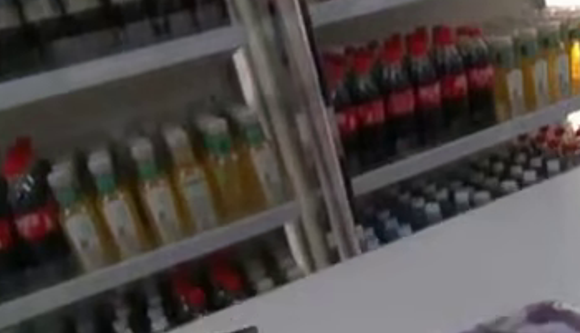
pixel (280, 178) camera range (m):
1.116
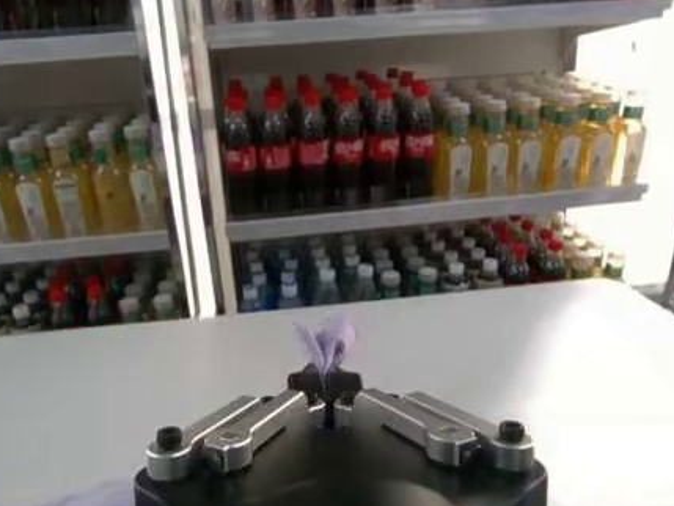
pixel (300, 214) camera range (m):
1.041
